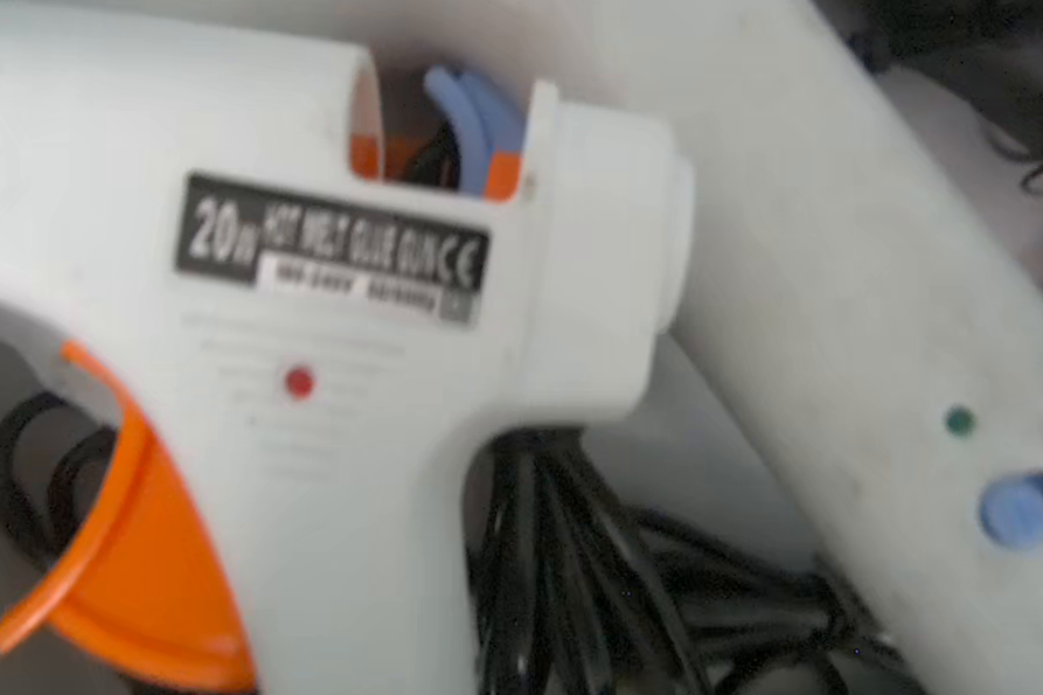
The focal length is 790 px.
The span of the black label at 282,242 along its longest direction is 2.8cm.
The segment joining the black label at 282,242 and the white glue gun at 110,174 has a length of 1.7cm.
